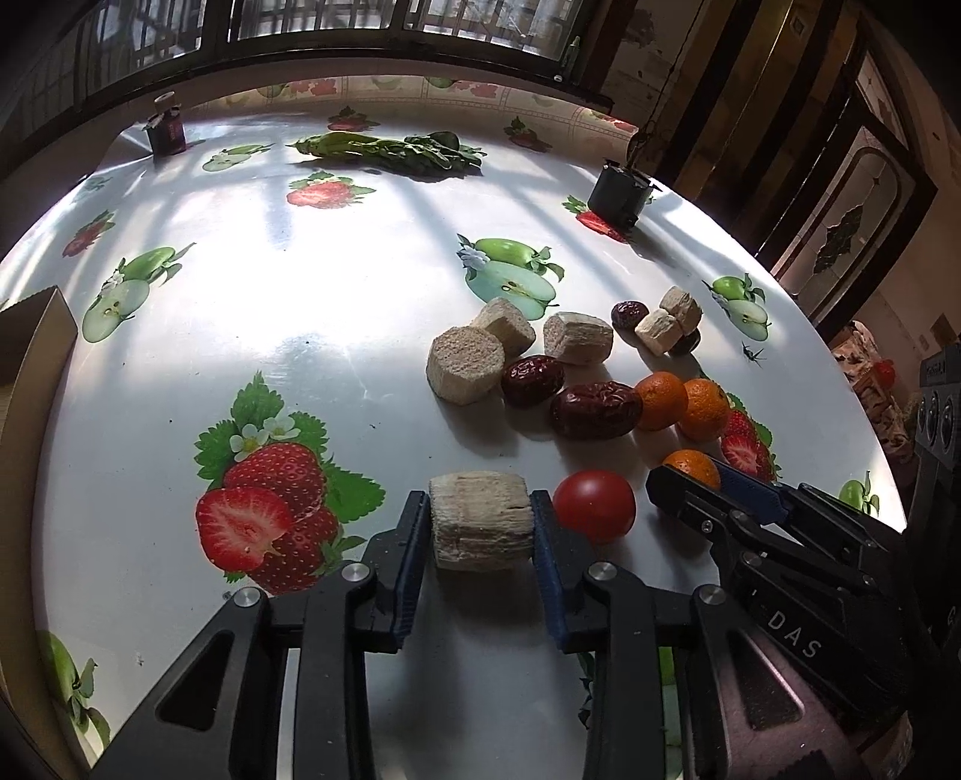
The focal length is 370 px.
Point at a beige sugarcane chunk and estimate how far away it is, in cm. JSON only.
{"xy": [482, 513], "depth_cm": 10.2}
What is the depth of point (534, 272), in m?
0.238
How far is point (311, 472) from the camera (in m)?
0.127
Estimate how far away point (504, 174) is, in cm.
34.7
